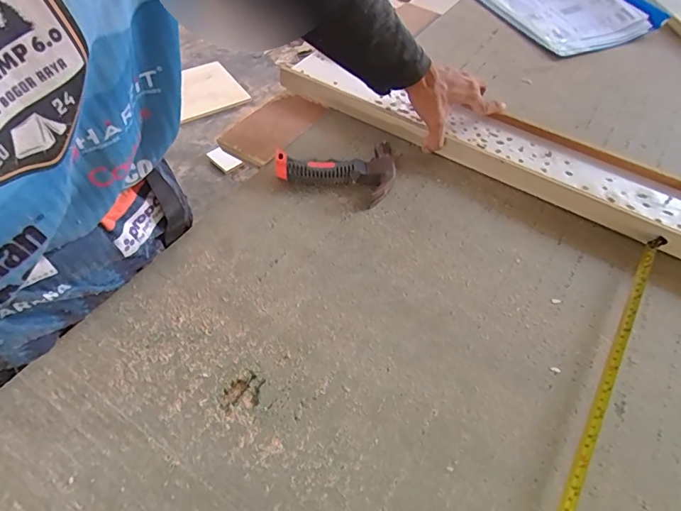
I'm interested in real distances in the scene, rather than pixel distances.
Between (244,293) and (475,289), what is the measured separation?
25.5 centimetres

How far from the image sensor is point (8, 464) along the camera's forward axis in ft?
1.222

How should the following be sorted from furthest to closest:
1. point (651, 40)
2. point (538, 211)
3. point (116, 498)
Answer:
point (651, 40) → point (538, 211) → point (116, 498)

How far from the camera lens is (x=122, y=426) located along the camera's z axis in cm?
39.7

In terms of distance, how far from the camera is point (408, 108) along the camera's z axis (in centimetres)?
65.4

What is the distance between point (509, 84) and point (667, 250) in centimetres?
38.1

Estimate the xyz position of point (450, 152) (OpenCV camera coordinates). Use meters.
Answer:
(0.153, -0.142, 0.616)

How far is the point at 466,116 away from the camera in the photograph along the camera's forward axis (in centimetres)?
65.1

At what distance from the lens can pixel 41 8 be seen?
0.231m

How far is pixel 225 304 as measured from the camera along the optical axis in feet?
1.558

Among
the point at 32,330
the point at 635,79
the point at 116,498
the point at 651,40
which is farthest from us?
the point at 651,40

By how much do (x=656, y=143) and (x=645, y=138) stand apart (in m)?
0.017

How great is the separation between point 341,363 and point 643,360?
0.992ft

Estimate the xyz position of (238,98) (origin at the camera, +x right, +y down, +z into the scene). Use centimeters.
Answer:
(-45.4, -70.1, 198.1)

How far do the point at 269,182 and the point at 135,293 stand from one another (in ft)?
0.720

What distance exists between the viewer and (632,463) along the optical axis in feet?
1.274

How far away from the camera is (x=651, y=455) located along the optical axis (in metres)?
0.392

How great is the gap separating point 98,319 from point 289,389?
0.213m

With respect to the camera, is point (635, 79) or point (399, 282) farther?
point (635, 79)

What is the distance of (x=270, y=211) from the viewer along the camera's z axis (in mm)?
559

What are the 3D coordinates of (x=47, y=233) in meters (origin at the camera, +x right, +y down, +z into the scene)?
(-0.208, -0.015, 0.315)

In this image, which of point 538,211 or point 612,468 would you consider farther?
point 538,211

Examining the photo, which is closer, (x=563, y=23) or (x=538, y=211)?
(x=538, y=211)
